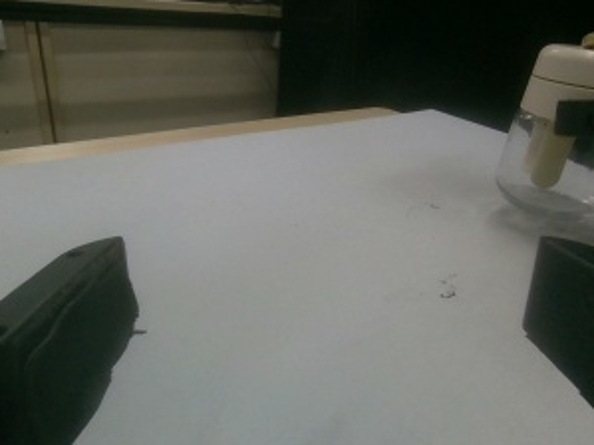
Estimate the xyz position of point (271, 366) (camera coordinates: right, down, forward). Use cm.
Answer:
(-1.2, 6.8, 20.1)

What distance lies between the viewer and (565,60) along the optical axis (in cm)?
29.3

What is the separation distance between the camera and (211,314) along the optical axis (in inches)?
8.91

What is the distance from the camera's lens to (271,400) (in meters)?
0.185

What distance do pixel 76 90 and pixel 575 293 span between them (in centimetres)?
154.0

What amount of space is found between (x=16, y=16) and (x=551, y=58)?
132.6cm

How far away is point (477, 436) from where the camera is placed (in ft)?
0.600

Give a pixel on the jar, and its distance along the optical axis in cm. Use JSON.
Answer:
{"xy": [571, 138], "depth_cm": 30.6}

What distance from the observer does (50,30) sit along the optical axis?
1.234m

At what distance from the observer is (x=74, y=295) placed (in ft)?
0.239

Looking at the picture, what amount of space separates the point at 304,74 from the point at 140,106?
1.947 ft

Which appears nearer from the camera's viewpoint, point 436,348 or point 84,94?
point 436,348

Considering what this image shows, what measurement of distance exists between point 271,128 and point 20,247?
0.393 metres

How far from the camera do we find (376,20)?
1.178m

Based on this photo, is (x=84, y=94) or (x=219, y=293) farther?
(x=84, y=94)

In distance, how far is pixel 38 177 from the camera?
1.093 feet

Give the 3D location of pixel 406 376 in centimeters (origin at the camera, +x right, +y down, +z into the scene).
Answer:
(5.2, 7.4, 20.7)

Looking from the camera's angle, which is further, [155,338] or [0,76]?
[0,76]
